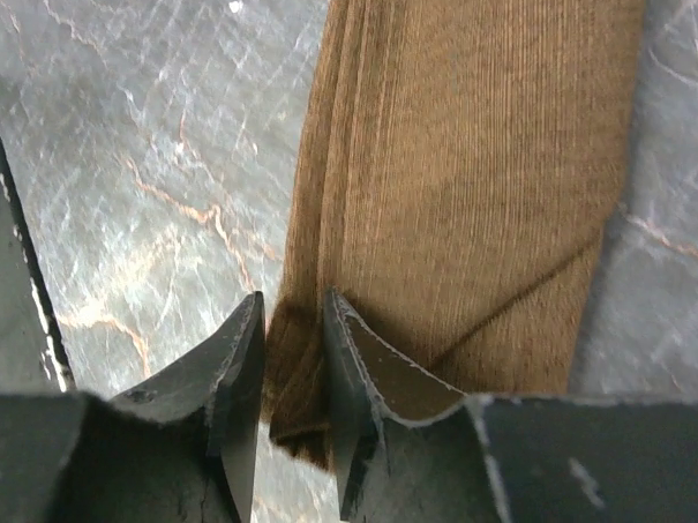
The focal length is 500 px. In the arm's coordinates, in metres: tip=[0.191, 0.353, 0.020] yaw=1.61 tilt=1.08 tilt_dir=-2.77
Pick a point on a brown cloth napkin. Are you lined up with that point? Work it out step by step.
Brown cloth napkin: pixel (459, 171)
Where the gripper would land, going straight down: (304, 303)
Gap right in the picture ~ 0.048 m
Gap up in the picture ~ 0.035 m
Picture right, in the arm's axes = (cos(yaw), sin(yaw)) = (cos(1.61), sin(1.61)) = (-0.039, 0.999)
Picture up, in the arm's axes = (-sin(yaw), cos(yaw)) = (-0.999, -0.039)
Move = gap right * picture right + gap up * picture up = 0.048 * (-0.039, 0.999) + 0.035 * (-0.999, -0.039) = (-0.037, 0.047) m
Target = tip + move = (0.191, 0.353) + (-0.037, 0.047) = (0.154, 0.400) m
Length of the move = sqrt((-0.037)**2 + 0.047**2) = 0.060 m
Lined up (within 0.02 m)? 0.060 >= 0.02, so no
